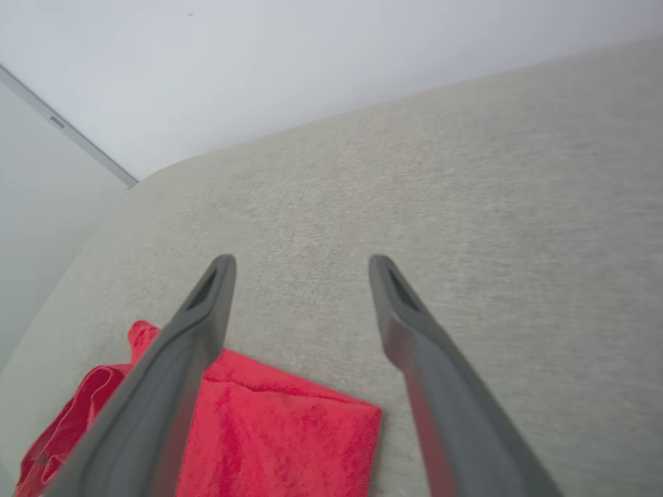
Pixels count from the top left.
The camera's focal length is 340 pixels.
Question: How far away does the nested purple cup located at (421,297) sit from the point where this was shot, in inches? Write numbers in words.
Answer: not found

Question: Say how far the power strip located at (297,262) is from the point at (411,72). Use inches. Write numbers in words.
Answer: not in this picture

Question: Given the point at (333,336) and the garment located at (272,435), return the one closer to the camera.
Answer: the garment located at (272,435)

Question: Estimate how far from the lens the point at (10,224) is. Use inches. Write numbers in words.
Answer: thirty inches

